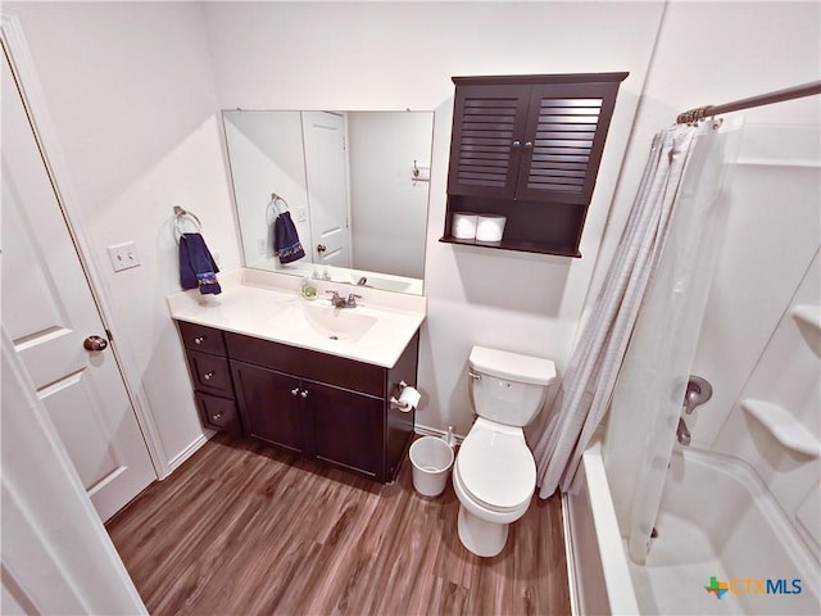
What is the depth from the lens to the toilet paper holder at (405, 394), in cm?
159.6
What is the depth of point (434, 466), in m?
1.837
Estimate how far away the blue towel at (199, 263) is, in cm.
166.2
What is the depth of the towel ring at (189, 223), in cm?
164.6
